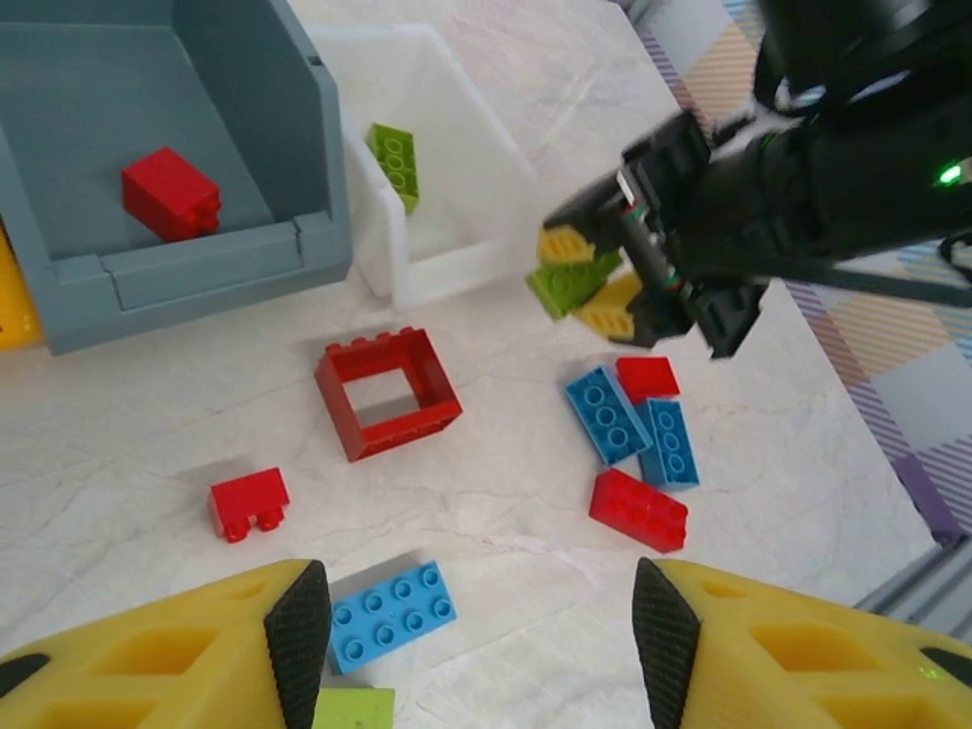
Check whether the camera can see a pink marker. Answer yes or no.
No

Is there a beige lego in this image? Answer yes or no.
No

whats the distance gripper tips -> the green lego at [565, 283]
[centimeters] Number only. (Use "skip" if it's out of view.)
26.2

